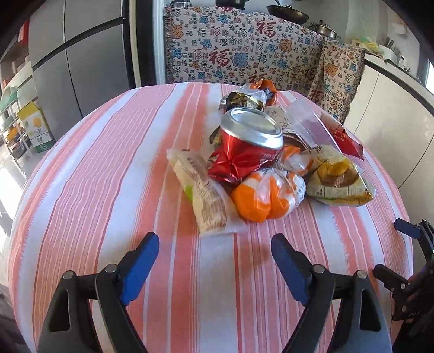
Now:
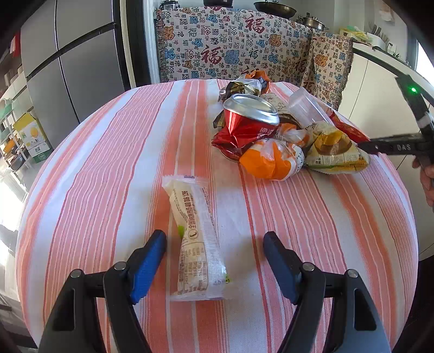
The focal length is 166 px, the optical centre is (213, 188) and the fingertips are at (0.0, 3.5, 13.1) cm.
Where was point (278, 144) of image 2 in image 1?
[277, 178]
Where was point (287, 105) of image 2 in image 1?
[292, 122]
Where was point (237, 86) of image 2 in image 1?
[238, 98]
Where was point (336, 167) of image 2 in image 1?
[339, 199]
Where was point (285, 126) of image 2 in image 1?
[287, 151]
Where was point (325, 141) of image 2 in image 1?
[329, 170]
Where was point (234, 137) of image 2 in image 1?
[232, 164]
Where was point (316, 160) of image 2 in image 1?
[318, 191]
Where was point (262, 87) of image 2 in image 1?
[267, 98]
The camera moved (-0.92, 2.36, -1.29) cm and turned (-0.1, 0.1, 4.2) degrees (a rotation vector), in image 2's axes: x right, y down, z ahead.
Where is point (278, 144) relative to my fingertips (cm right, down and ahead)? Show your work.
Same point in image 1: (277, 178)
Lens distortion: too large to triangulate
Depth ≈ 13.9 cm
Right of the camera ≈ 6.0 cm
Down from the camera ≈ -3.9 cm
From the fingertips = (right, down, depth) - fingertips = (6.0, -3.9, 13.9) - (0.0, 3.5, 13.1) = (6.0, -7.4, 0.8) cm
Would the fingertips close on that exact spot? no
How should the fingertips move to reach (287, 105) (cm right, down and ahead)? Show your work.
Same point in image 1: (292, 122)
Lens distortion: too large to triangulate
Depth ≈ 19.4 cm
Right of the camera ≈ 10.3 cm
Down from the camera ≈ -11.4 cm
From the fingertips = (right, down, depth) - fingertips = (10.3, -11.4, 19.4) - (0.0, 3.5, 13.1) = (10.3, -14.9, 6.3) cm
Would the fingertips close on that exact spot? no
